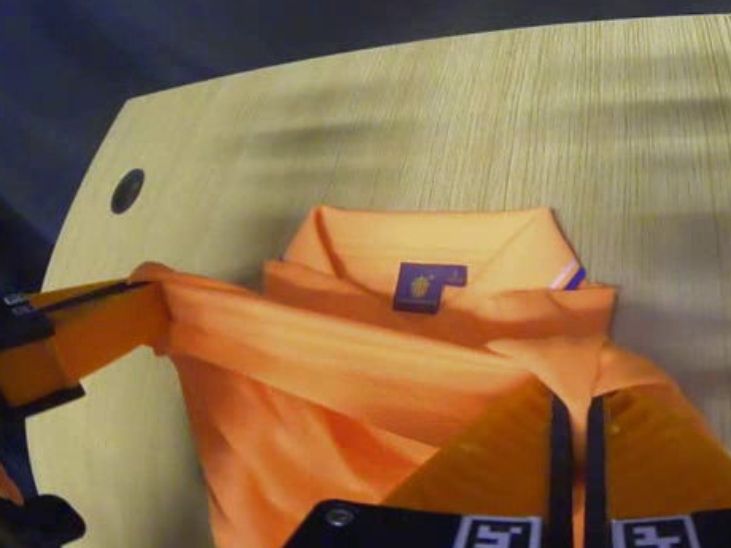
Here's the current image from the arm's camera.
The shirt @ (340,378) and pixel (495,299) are 0.095 metres apart.
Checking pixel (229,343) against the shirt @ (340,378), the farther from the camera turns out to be pixel (229,343).
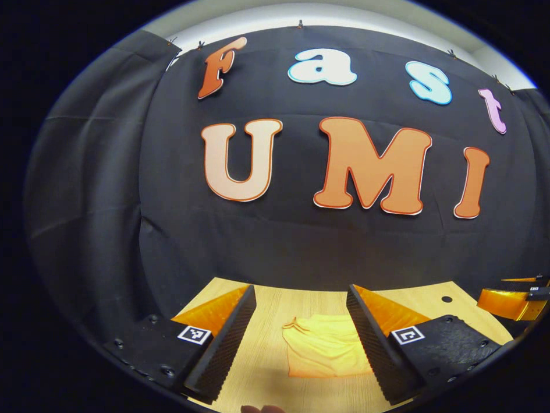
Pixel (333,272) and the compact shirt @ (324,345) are 0.307 metres apart.
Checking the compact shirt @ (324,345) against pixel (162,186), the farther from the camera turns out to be pixel (162,186).
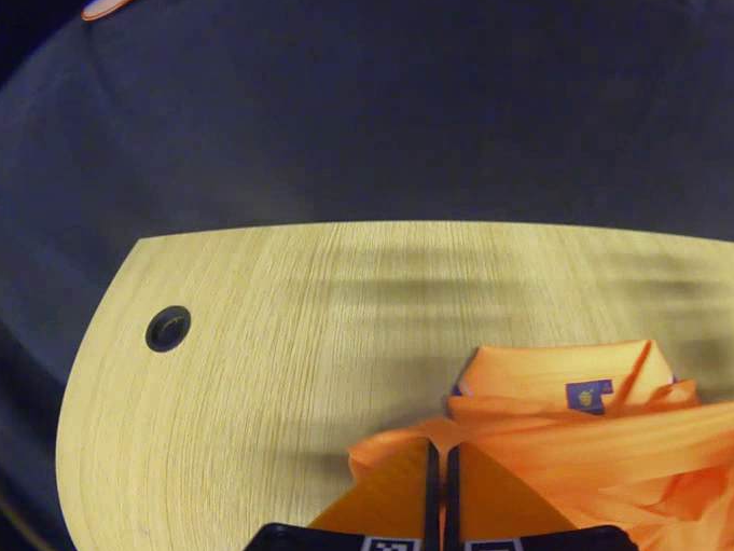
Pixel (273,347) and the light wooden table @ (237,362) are 0.038 metres apart.
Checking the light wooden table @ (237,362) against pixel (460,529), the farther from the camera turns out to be the light wooden table @ (237,362).
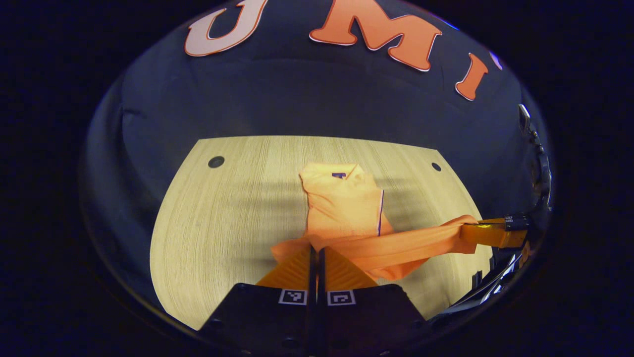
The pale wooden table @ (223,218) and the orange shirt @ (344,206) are 0.275 metres apart.
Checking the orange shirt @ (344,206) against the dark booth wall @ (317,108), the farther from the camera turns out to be the dark booth wall.
